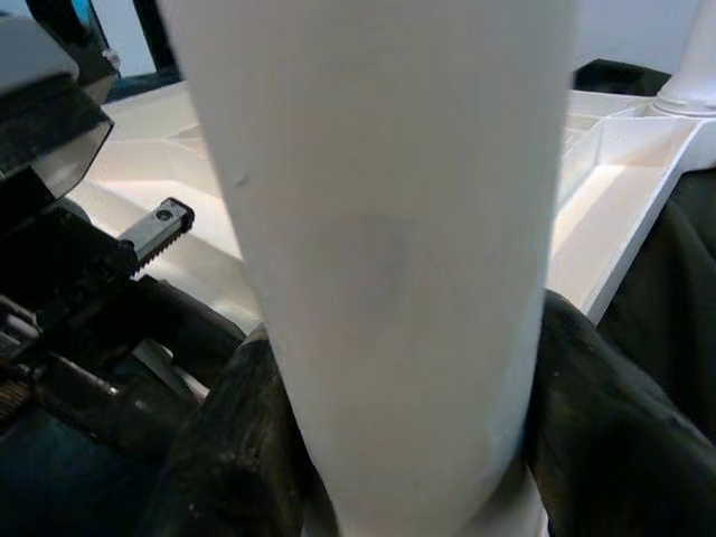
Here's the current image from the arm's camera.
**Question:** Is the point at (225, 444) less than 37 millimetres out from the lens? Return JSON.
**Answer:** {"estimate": false}

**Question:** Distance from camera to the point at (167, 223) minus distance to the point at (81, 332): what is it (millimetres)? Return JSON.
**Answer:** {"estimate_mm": 31}

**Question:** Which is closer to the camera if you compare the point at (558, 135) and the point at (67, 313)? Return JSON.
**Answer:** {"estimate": "point at (558, 135)"}

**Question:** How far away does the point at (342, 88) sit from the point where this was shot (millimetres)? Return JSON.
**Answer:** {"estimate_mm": 52}

